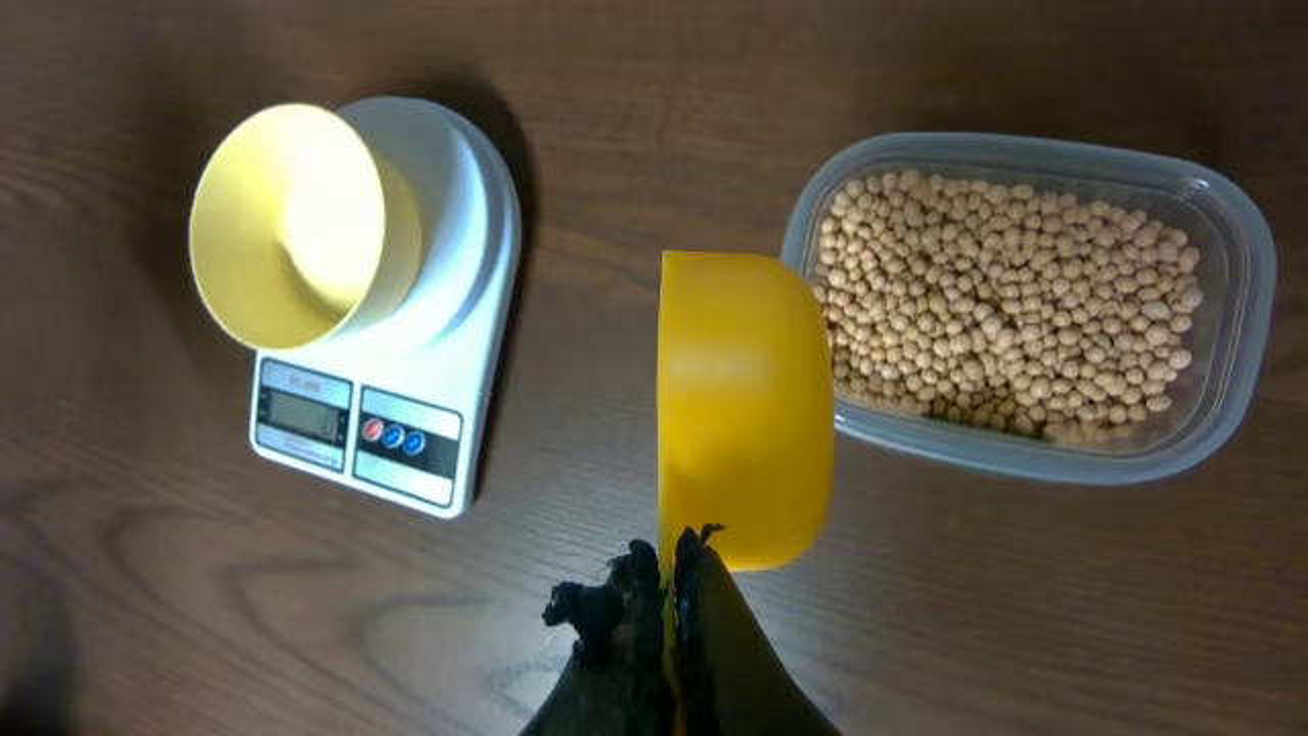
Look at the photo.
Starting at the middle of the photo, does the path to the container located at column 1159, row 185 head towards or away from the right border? towards
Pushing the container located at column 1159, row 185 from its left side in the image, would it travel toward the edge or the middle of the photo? the edge
